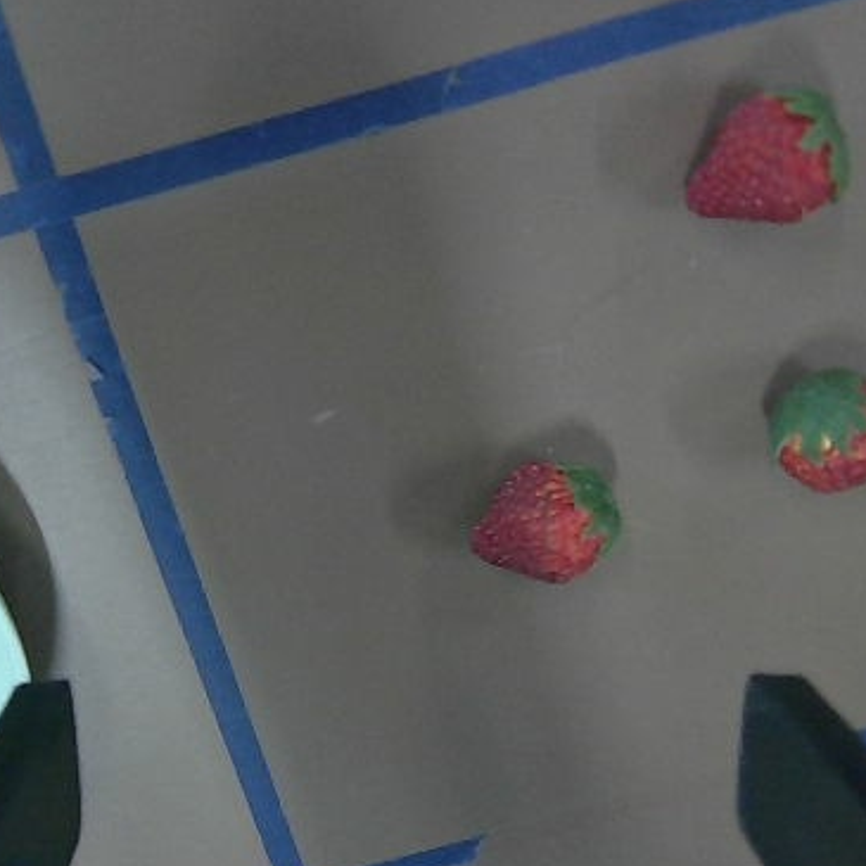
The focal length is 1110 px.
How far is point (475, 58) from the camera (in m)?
0.257
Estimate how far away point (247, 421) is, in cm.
28.9
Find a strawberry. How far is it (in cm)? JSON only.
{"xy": [774, 167], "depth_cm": 24.7}
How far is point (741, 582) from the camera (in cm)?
32.5
